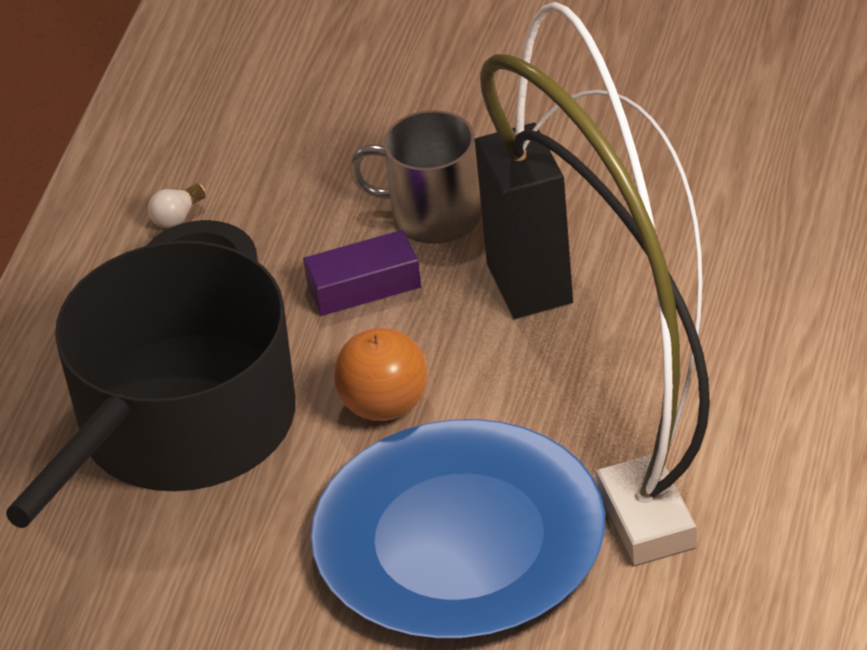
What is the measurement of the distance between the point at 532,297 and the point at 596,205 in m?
0.158

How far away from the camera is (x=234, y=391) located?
2.732m

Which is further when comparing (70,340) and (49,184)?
(49,184)

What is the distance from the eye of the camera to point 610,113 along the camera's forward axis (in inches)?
122.36

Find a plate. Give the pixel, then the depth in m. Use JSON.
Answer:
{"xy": [458, 528], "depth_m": 2.730}

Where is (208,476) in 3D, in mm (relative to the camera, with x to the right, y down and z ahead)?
(-195, 132, 2786)

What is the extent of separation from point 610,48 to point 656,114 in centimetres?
11.3

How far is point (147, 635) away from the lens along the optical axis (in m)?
2.679

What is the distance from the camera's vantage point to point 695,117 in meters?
3.094

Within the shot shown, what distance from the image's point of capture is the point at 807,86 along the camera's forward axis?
3112mm

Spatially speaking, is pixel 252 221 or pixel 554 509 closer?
pixel 554 509

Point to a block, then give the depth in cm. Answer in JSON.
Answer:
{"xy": [362, 272], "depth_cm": 292.2}

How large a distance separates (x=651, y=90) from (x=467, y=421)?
487 millimetres

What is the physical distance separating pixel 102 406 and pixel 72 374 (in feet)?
0.178

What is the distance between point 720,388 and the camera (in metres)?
2.830

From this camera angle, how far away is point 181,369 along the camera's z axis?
2.898 m

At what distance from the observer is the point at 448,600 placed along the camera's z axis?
2.673m

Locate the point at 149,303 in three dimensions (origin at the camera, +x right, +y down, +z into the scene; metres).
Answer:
(-0.256, -0.019, 2.894)

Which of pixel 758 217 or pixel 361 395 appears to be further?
pixel 758 217
